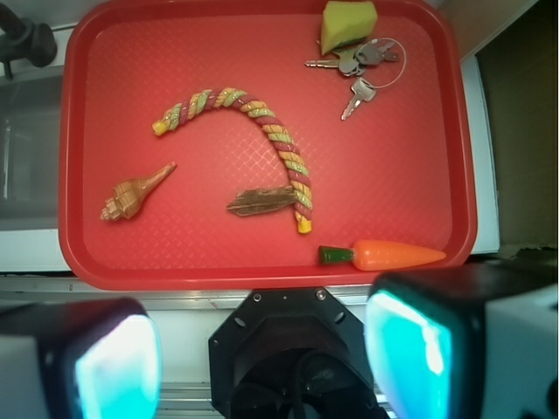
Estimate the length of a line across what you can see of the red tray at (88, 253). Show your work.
True size ≈ 41.1 cm
Edges: (60, 145), (469, 145)
Size in pixels = 469 − 60 = 409 px
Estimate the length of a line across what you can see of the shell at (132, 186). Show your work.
True size ≈ 2.3 cm
Edges: (125, 180), (145, 197)
Size in pixels = √((145 − 125)² + (197 − 180)²) = 26 px
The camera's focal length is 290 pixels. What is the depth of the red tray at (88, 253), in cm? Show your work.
Depth = focal length × true size / size in pixels = 290 × 41.1 / 409 = 29.1 cm
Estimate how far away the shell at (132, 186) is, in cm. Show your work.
Depth = focal length × true size / size in pixels = 290 × 2.3 / 26 = 25.7 cm
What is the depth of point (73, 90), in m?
0.278
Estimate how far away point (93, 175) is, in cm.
28.2
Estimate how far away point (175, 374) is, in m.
0.273
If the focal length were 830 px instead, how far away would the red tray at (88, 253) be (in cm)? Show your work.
Depth = focal length × true size / size in pixels = 830 × 41.1 / 409 = 83.4 cm
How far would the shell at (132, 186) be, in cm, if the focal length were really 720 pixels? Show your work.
Depth = focal length × true size / size in pixels = 720 × 2.3 / 26 = 63.7 cm
